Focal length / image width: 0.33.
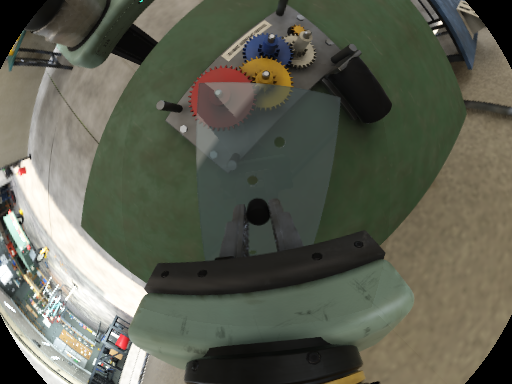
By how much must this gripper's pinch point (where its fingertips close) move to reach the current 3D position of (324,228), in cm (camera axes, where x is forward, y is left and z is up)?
(14.5, -13.1, -5.3)

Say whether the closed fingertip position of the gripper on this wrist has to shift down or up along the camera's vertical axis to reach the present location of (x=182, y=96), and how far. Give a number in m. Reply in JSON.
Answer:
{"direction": "up", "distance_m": 0.157}

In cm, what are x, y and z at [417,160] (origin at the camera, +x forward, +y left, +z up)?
(26.0, -36.6, 7.1)

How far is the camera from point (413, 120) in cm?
22.7

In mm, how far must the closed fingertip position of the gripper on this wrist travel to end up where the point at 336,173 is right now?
178

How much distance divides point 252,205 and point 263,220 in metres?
0.02

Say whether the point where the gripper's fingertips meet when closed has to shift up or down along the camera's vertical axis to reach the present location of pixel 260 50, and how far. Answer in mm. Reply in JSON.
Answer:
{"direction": "up", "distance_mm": 196}

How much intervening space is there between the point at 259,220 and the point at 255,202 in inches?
0.66

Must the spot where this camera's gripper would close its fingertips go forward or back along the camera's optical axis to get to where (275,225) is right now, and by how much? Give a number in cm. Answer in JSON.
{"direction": "back", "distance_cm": 4.6}

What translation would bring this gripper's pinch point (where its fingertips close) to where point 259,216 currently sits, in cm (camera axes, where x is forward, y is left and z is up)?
(-1.2, -0.1, -0.4)

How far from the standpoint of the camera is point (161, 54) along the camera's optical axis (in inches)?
7.18

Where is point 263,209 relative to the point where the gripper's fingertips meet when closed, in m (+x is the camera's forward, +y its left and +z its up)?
(-0.015, -0.005, 0.003)

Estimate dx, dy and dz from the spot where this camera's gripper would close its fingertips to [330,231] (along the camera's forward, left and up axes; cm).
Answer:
(14.9, -14.6, -6.0)

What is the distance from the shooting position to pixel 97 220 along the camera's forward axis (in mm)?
290

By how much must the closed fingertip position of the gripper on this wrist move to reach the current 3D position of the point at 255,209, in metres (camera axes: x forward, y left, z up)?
(-0.015, 0.002, 0.003)

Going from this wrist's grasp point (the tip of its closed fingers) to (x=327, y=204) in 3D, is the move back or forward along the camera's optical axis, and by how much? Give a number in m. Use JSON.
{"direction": "forward", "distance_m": 0.126}

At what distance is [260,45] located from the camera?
0.518 feet

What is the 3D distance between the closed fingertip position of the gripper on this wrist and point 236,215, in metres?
0.03

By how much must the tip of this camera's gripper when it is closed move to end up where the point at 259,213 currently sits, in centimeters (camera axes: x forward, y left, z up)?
(-1.3, -0.1, -0.1)
